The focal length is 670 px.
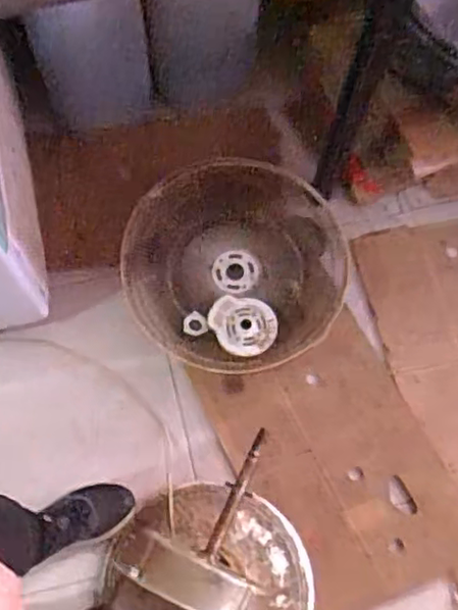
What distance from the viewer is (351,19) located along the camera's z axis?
1227 mm

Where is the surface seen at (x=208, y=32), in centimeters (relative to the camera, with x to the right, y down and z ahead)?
(-4.0, -52.4, 130.5)

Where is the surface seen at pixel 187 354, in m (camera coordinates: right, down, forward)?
(-0.081, 0.095, 1.280)

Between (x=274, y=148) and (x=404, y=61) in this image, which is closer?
(x=404, y=61)

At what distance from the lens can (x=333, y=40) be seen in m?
1.290

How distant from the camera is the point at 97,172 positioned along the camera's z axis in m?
1.585

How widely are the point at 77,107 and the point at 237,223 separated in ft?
1.424

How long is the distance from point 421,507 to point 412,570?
0.384 ft

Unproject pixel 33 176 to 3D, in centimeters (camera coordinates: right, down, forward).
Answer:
(-46.0, -30.0, 155.8)

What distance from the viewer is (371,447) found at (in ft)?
4.351

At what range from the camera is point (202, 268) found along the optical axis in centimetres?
135.7

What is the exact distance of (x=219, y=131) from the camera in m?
1.506

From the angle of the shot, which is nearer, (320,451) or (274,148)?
(320,451)

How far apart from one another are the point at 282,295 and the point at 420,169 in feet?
1.267

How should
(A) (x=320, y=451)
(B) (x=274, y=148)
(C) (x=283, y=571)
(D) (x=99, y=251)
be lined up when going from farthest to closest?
1. (D) (x=99, y=251)
2. (B) (x=274, y=148)
3. (A) (x=320, y=451)
4. (C) (x=283, y=571)

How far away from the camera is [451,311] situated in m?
1.388

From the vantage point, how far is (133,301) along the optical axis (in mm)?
1335

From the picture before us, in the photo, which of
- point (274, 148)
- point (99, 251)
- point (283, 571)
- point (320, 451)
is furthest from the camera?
point (99, 251)

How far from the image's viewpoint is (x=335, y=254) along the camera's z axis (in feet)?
4.523

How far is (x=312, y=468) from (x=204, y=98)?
0.801 metres

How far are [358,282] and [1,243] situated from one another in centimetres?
73.1

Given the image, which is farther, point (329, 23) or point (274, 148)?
point (274, 148)

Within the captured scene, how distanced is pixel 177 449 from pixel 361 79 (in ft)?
2.598
